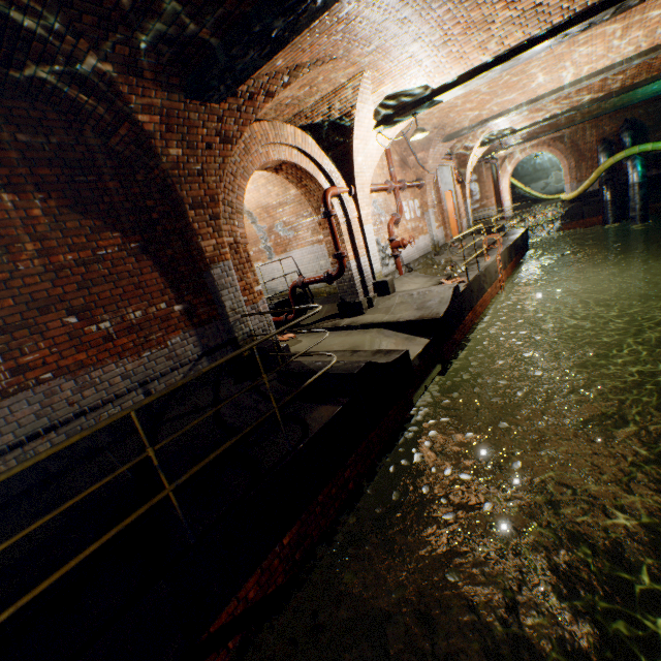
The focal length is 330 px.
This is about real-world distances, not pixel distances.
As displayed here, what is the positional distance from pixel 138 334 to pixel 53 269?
1222 millimetres

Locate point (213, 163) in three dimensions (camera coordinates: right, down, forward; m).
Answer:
(-1.81, -2.58, 5.11)

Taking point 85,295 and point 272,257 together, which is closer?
point 85,295

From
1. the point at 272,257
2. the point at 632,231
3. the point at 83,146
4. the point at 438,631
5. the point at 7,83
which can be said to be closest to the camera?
the point at 7,83

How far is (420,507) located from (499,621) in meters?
2.16

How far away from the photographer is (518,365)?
518 inches

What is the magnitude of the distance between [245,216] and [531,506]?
11342 mm

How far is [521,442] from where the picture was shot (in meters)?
9.51

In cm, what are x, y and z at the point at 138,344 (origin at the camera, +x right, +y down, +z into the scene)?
(-270, 20, 465)

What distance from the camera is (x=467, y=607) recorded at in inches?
233

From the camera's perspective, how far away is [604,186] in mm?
18359

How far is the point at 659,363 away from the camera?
483 inches

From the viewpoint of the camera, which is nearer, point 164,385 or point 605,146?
point 164,385

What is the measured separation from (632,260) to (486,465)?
1611cm

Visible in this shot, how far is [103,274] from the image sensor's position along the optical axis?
4.37 meters

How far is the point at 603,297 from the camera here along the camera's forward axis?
62.1 feet

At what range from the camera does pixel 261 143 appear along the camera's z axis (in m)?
6.47

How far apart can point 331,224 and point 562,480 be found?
8.58 meters

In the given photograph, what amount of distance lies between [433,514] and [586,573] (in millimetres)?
2972

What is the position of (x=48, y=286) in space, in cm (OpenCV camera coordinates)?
(-335, -52, 392)

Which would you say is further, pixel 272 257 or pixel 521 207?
pixel 521 207

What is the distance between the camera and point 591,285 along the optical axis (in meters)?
20.3

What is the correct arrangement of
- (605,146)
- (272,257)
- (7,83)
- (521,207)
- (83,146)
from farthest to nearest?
(521,207), (605,146), (272,257), (83,146), (7,83)
